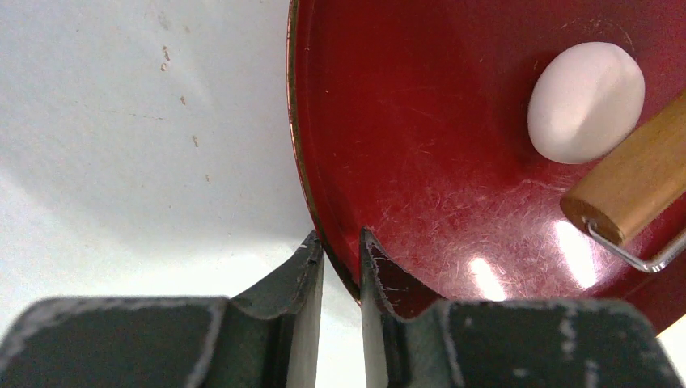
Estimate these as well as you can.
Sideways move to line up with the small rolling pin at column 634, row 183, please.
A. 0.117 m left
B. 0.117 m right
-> B
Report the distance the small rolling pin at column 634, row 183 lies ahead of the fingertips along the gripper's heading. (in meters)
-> 0.010 m.
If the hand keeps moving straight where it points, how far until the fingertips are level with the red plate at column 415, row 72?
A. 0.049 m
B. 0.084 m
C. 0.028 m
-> A
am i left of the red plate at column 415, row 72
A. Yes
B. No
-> A
